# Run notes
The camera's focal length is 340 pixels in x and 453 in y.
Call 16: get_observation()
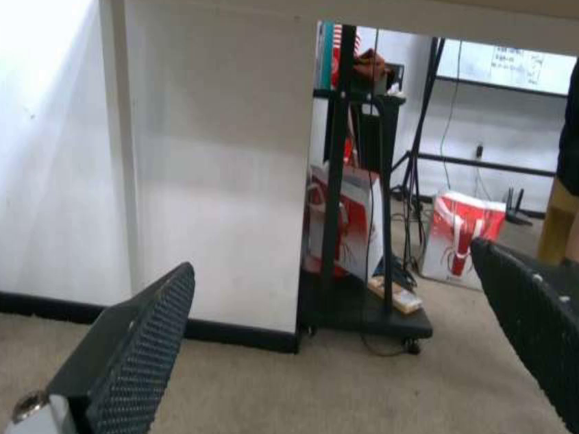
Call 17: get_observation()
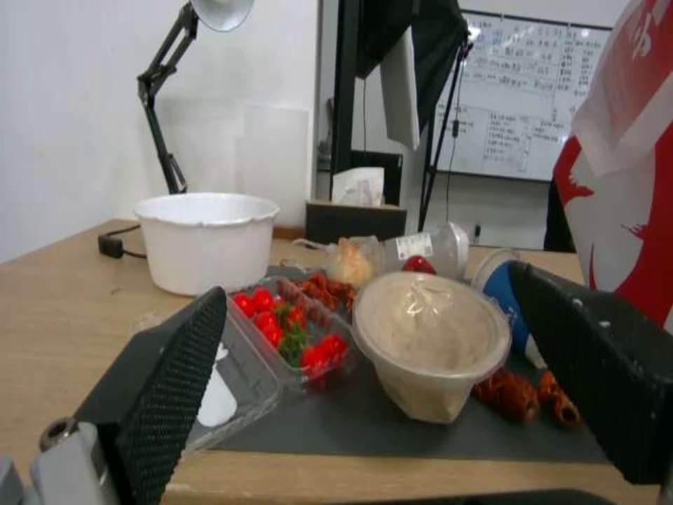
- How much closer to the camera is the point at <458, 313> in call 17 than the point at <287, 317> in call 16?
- 55.5 centimetres
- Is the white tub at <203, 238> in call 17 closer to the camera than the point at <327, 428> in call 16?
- Yes
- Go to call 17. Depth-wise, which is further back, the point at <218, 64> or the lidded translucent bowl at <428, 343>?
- The point at <218, 64>
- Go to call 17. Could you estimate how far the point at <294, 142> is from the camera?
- Approx. 77.6 centimetres
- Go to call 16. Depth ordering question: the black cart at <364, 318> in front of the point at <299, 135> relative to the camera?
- No
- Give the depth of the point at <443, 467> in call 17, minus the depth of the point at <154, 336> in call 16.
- 18.1 centimetres
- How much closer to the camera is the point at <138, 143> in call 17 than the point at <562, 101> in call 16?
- 185.4 centimetres
